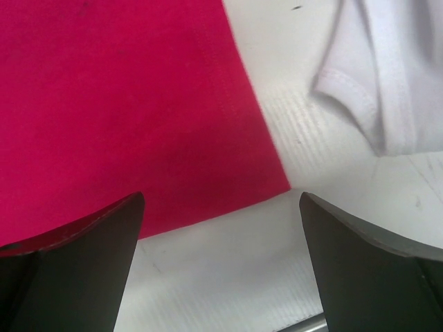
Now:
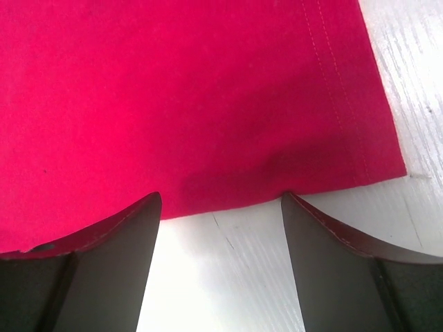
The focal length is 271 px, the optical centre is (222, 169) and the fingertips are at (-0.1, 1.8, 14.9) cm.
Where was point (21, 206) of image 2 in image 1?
out of view
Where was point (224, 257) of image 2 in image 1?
[153, 284]
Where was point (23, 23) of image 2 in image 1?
out of view
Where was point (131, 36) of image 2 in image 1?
[55, 81]
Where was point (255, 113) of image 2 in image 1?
[174, 149]
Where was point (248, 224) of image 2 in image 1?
[174, 247]
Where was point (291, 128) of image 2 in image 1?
[206, 160]
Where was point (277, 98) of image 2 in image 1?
[192, 137]
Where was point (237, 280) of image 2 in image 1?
[166, 307]
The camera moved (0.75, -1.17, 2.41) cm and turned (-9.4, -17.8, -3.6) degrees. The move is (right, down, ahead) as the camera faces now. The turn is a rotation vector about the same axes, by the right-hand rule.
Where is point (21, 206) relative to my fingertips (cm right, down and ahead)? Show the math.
In image 1: out of view, so can't triangulate
Estimated depth ≈ 25.5 cm
Right of the camera ≈ -19.1 cm
Down from the camera ≈ 3.5 cm
Offset = (right, down, depth) − fingertips = (-19.1, 3.5, 25.5) − (-0.1, 1.8, 14.9) = (-19.0, 1.7, 10.6) cm
Between the fingers? no
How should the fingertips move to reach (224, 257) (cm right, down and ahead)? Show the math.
In image 1: (153, 284)
Lens distortion: small
With the camera's turn undone = (153, 284) rotated by (9.4, 17.8, 3.6) degrees = (235, 230)
Disparity in y = 230 − 257 = -27 px
Pixels from centre = 230 − 169 = 61 px
Depth = (focal length × move down − pixels from centre × move ahead) / disparity = (271 × (-1.17) − 61 × 2.41) / (-27) = (-317.07 − 147.01) / (-27) = -464.08 / (-27) = 17.2 cm
Right of the camera = (x − centre x) × depth / focal length = (224 − 222) × 17.2 / 271 = 0.1 cm
Down from the camera = (y − centre y) × depth / focal length = (257 − 169) × 17.2 / 271 = 5.6 cm
Offset = (right, down, depth) − fingertips = (0.1, 5.6, 17.2) − (-0.1, 1.8, 14.9) = (0.2, 3.8, 2.3) cm
Between the fingers? no
